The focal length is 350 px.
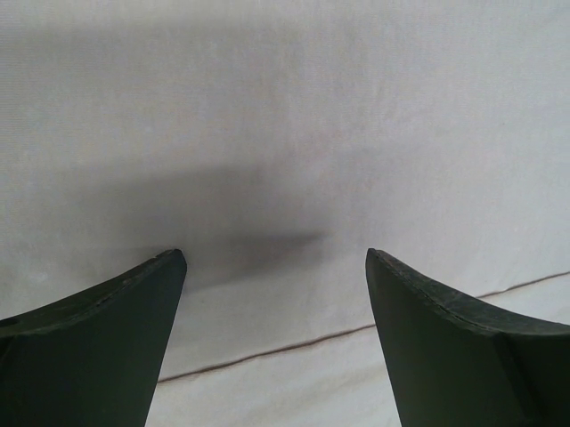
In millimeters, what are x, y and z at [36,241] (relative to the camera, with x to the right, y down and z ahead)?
(-95, 9, 131)

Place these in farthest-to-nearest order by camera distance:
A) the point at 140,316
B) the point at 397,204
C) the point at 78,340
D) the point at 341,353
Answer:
the point at 341,353 > the point at 397,204 > the point at 140,316 > the point at 78,340

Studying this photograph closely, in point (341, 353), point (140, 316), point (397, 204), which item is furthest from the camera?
point (341, 353)

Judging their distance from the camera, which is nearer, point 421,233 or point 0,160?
point 0,160

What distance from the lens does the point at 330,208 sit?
164 mm

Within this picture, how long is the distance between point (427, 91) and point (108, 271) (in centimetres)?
16.0

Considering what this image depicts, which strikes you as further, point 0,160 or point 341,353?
point 341,353

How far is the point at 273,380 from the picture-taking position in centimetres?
19.0

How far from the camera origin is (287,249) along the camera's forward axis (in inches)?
6.46

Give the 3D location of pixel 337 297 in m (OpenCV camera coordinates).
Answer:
(0.026, 0.041, 0.181)

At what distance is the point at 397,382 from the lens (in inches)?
4.37

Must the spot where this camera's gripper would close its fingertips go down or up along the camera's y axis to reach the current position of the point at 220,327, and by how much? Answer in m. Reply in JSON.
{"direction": "down", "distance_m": 0.037}

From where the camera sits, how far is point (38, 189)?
126 mm

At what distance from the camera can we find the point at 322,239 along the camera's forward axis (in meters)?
0.17

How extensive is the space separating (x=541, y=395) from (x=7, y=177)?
0.16 metres

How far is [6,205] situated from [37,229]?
0.01 metres

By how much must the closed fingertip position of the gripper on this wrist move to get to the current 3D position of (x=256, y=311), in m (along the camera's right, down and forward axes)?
(-0.009, 0.030, 0.021)

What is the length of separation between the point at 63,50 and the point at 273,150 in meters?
0.08

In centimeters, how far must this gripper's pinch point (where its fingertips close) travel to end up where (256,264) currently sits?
1.6

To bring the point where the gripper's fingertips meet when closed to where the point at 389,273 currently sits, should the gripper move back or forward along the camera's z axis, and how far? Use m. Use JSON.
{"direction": "back", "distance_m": 0.031}

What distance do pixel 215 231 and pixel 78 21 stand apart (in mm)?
88

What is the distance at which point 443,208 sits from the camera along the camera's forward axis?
18.3 cm

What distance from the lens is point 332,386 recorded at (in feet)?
0.67

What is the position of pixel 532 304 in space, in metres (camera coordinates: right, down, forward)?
(0.166, 0.059, 0.234)

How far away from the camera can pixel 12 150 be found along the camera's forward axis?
0.392 feet

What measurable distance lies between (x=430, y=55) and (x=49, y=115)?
15.3 centimetres
